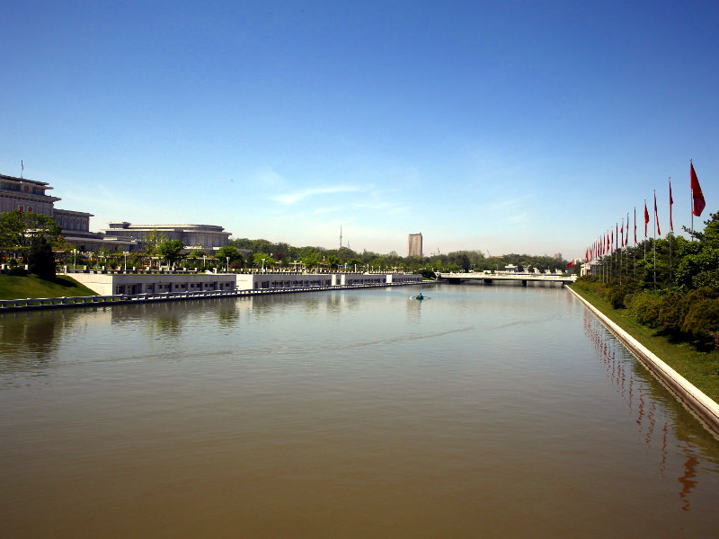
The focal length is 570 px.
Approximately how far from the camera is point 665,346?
37132 mm

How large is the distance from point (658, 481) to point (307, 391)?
45.7 feet

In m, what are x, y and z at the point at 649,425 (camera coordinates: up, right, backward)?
(-5.62, 10.44, -20.78)

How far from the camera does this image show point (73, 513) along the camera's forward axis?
12515 millimetres

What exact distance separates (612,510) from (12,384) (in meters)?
24.3

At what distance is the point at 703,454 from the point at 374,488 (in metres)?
10.6

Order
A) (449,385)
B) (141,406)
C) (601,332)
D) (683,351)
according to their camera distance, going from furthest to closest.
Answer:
1. (601,332)
2. (683,351)
3. (449,385)
4. (141,406)

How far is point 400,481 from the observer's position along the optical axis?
14661 mm

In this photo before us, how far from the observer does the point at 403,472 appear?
1530 centimetres

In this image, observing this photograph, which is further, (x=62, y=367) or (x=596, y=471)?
(x=62, y=367)

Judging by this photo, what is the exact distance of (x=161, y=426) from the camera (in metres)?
19.1

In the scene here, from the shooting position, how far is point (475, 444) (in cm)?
1788

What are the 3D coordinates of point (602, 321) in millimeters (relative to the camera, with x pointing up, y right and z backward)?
(-5603, 26302, -62346)

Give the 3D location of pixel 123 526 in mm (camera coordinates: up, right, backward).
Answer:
(-5422, -4969, -11945)

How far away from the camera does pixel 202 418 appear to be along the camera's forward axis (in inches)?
795

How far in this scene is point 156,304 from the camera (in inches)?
2800

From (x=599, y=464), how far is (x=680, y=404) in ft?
33.5

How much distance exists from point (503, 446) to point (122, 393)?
1557cm

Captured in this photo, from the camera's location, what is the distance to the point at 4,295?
59138 millimetres

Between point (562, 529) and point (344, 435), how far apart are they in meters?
7.88

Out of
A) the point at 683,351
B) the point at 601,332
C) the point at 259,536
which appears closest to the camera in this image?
the point at 259,536

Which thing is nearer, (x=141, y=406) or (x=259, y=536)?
(x=259, y=536)

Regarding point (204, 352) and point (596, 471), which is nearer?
point (596, 471)
